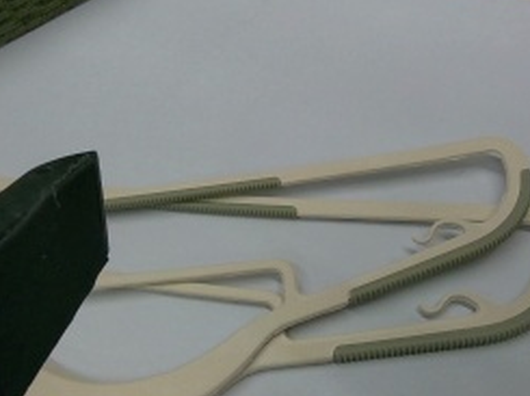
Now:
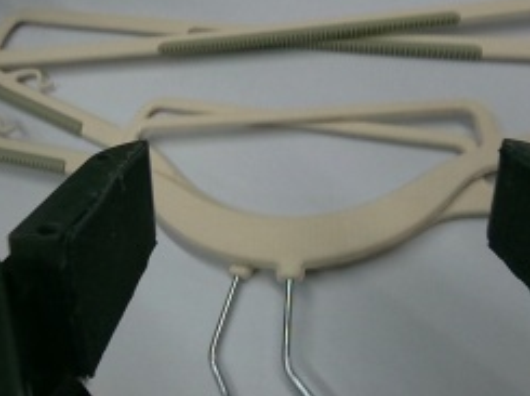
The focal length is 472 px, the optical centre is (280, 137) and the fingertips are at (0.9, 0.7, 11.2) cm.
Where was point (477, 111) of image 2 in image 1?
[284, 270]
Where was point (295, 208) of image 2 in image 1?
[130, 370]
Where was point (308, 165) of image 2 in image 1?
[146, 326]
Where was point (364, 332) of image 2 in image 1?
out of view
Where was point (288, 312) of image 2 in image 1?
out of view
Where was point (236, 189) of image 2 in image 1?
[82, 354]
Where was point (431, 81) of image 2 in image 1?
[255, 240]
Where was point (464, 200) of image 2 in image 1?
[266, 354]
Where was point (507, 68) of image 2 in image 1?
[316, 225]
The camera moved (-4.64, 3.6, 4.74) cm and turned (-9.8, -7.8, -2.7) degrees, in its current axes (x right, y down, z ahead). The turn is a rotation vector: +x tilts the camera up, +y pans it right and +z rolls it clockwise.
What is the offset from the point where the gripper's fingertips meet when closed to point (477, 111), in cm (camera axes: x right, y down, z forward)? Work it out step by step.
In image 1: (284, 270)
Lens distortion: small
Corrected for the turn = (284, 270) rotated by (9.8, 7.8, 2.7) degrees = (343, 188)
Disparity in x = 343 - 477 = -134 px
Pixels from centre = 343 - 280 = 63 px
Depth = (focal length * move right - pixels from centre * move ahead) / disparity = (472 * (-4.64) - 63 * 4.74) / (-134) = (-2190.08 - 298.62) / (-134) = -2488.7 / (-134) = 18.6 cm
Right of the camera = (x - centre x) * depth / focal length = (477 - 280) * 18.6 / 472 = 7.8 cm
Down from the camera = (y - centre y) * depth / focal length = (111 - 137) * 18.6 / 472 = -1.0 cm
From the fingertips = (right, down, depth) - fingertips = (7.8, -1.0, 18.6) - (0.9, 0.7, 11.2) = (6.9, -1.7, 7.4) cm
Would closing now pinch that exact spot? no
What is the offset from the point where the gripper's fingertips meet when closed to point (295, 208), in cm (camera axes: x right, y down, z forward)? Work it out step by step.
In image 1: (130, 370)
Lens distortion: small
Corrected for the turn = (130, 370) rotated by (9.8, 7.8, 2.7) degrees = (197, 266)
Disparity in x = 197 - 295 = -98 px
Pixels from centre = 197 - 280 = -83 px
Depth = (focal length * move right - pixels from centre * move ahead) / disparity = (472 * (-4.64) - (-83) * 4.74) / (-98) = (-2190.08 - (-393.42)) / (-98) = -1796.66 / (-98) = 18.3 cm
Right of the camera = (x - centre x) * depth / focal length = (295 - 280) * 18.3 / 472 = 0.6 cm
Down from the camera = (y - centre y) * depth / focal length = (208 - 137) * 18.3 / 472 = 2.8 cm
From the fingertips = (right, down, depth) - fingertips = (0.6, 2.8, 18.3) - (0.9, 0.7, 11.2) = (-0.3, 2.1, 7.1) cm
Would closing now pinch that exact spot? no
